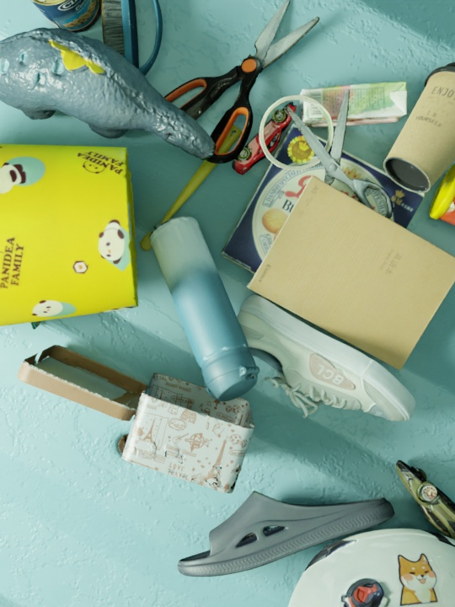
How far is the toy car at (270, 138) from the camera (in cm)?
93.3
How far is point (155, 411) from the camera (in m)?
0.853
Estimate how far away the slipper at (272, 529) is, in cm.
93.9
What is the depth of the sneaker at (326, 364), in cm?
92.3
